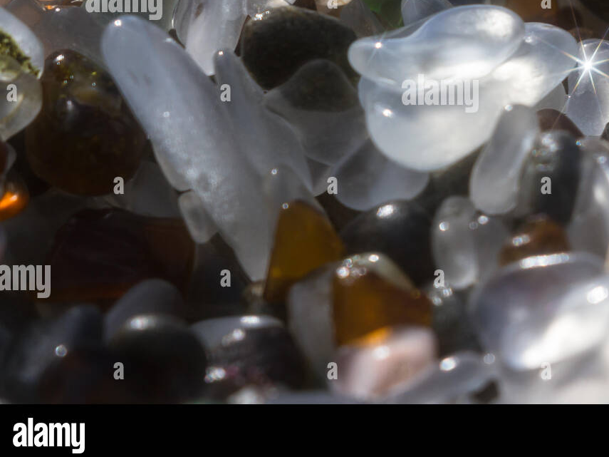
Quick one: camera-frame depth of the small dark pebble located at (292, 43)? 8.2 centimetres
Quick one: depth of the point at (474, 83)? 7.9 centimetres
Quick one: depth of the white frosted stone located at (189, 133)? 7.7 centimetres
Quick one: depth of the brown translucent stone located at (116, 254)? 7.6 centimetres
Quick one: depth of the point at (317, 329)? 7.0 centimetres
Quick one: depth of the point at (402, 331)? 6.7 centimetres
